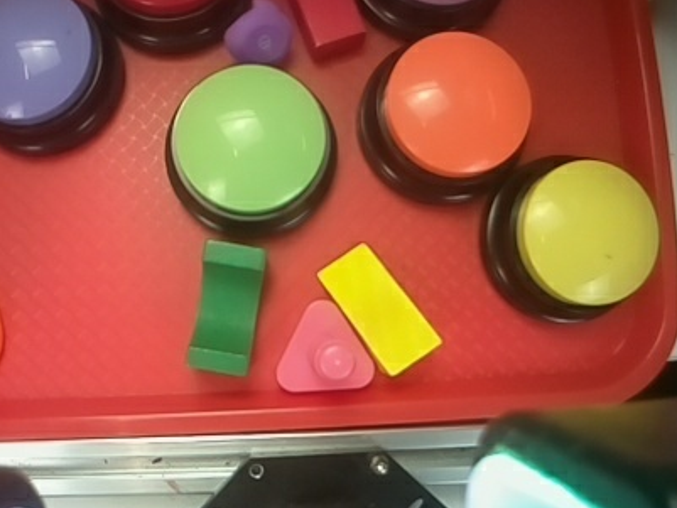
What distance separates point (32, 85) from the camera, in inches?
Depth: 10.6 in.
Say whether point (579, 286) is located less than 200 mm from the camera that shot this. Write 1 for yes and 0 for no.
0
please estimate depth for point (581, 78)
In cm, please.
About 33.8 cm.
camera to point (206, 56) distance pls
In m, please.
Around 0.311 m.
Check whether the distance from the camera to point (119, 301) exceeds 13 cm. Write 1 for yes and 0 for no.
1
